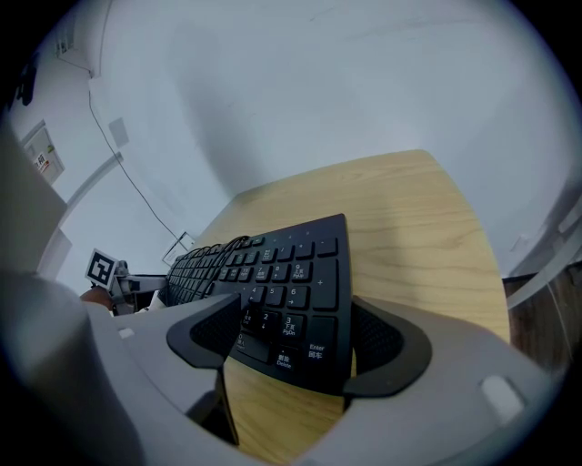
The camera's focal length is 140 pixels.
Of the spot at column 280, row 227 and the spot at column 261, row 162, the one farther from the camera is the spot at column 261, row 162.
Looking at the spot at column 306, row 264 and the spot at column 199, row 199, the camera sits closer to the spot at column 306, row 264.
As the crow flies, the spot at column 199, row 199 to the spot at column 280, row 227 is 540 mm.
Of the spot at column 416, row 218 and the spot at column 353, row 117, the camera is closer to the spot at column 416, row 218.
